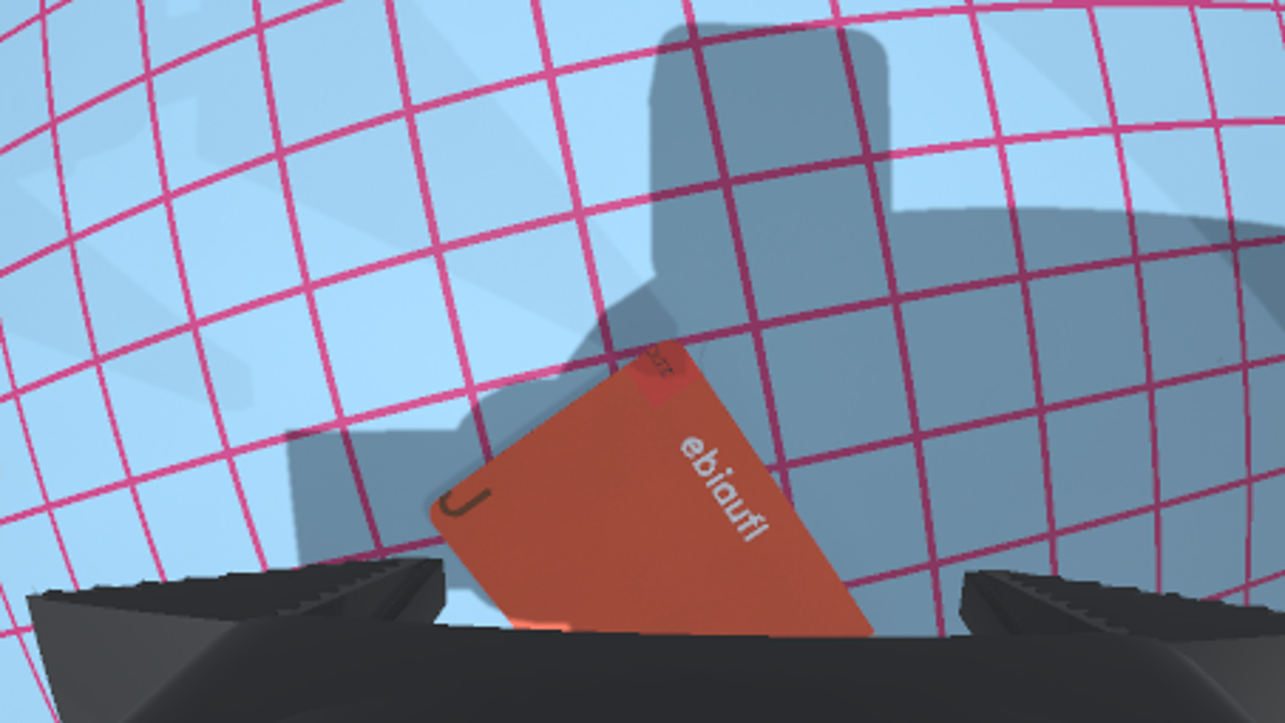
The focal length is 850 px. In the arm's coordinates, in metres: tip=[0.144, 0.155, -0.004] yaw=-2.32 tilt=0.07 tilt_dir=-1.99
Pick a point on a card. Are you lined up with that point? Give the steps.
Card: at (642, 520)
Where the gripper would land: (694, 534)
Error right in the image ≈ -0.009 m
Error up in the image ≈ 0.002 m
Image right, in the arm's axes = (cos(yaw), sin(yaw)) = (cos(-2.32), sin(-2.32)) = (-0.681, -0.732)
Image up, in the arm's axes = (-sin(yaw), cos(yaw)) = (0.732, -0.681)
Move = error right * image right + error up * image up = -0.009 * (-0.681, -0.732) + 0.002 * (0.732, -0.681) = (0.008, 0.005) m
New position = tip + move = (0.144, 0.155) + (0.008, 0.005) = (0.152, 0.160) m
Length of the move = sqrt(0.008^2 + 0.005^2) = 0.009 m
Lined up (within 0.02 m)? 0.009 < 0.02, so yes
